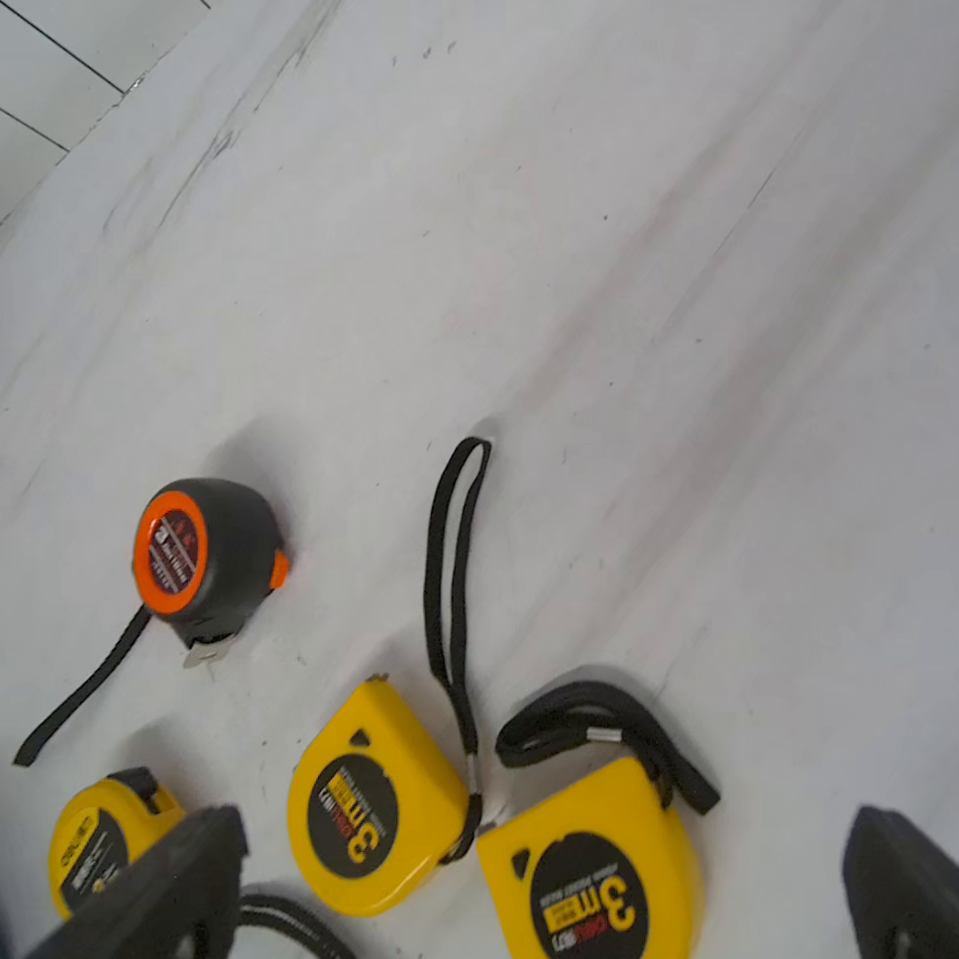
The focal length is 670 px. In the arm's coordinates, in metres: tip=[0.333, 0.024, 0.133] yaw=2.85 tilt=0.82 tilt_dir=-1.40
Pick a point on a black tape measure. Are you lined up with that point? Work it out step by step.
Black tape measure: at (197, 547)
Where the gripper would land if lowered straight down: (716, 744)
Offset right in the image ≈ -0.182 m
Offset up in the image ≈ 0.060 m
Image right, in the arm's axes = (cos(yaw), sin(yaw)) = (cos(2.85), sin(2.85)) = (-0.958, 0.287)
Image up, in the arm's axes = (-sin(yaw), cos(yaw)) = (-0.287, -0.958)
Move = offset right × image right + offset up × image up = -0.182 × (-0.958, 0.287) + 0.060 × (-0.287, -0.958) = (0.157, -0.110) m
Goal = tip + move = (0.333, 0.024) + (0.157, -0.110) = (0.490, -0.086) m
Distance to move = √(0.157² + (-0.110)²) = 0.192 m
Lined up (within 0.02 m)? 0.192 ≥ 0.02, so no
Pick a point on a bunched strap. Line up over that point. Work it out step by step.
Bunched strap: at (628, 711)
Where the gripper would land if lowered straight down: (716, 744)
Offset right in the image ≈ -0.024 m
Offset up in the image ≈ 0.008 m
Image right, in the arm's axes = (cos(yaw), sin(yaw)) = (cos(2.85), sin(2.85)) = (-0.958, 0.287)
Image up, in the arm's axes = (-sin(yaw), cos(yaw)) = (-0.287, -0.958)
Move = offset right × image right + offset up × image up = -0.024 × (-0.958, 0.287) + 0.008 × (-0.287, -0.958) = (0.021, -0.015) m
Goal = tip + move = (0.333, 0.024) + (0.021, -0.015) = (0.354, 0.009) m
Distance to move = √(0.021² + (-0.015)²) = 0.026 m
Lined up before the move (within 0.02 m)? 0.026 ≥ 0.02, so no
